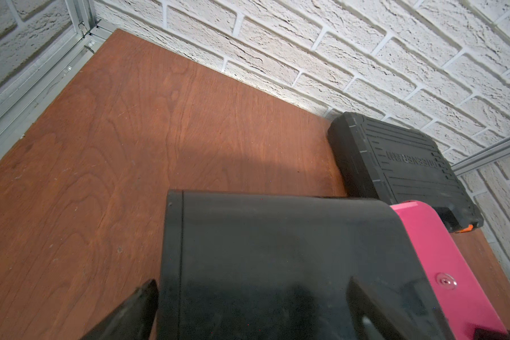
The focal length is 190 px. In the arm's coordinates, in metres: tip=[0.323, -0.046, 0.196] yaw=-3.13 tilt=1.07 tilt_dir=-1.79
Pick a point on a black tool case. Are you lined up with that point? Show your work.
Black tool case: pixel (393, 167)
Spot straight below the gripper: (249, 284)
Gap right in the picture ≈ 0.369 m
Gap up in the picture ≈ 0.226 m
Picture right, in the arm's axes = (cos(yaw), sin(yaw)) = (cos(-3.13), sin(-3.13)) = (-1.000, -0.012)
Picture up, in the arm's axes = (-sin(yaw), cos(yaw)) = (0.012, -1.000)
Move = gap right × picture right + gap up × picture up = 0.369 × (-1.000, -0.012) + 0.226 × (0.012, -1.000) = (-0.366, -0.230) m
Goal = tip + move = (0.323, -0.046) + (-0.366, -0.230) = (-0.043, -0.276) m
Distance to move = √((-0.366)² + (-0.230)²) = 0.432 m
Lined up (within 0.02 m)? 0.432 ≥ 0.02, so no
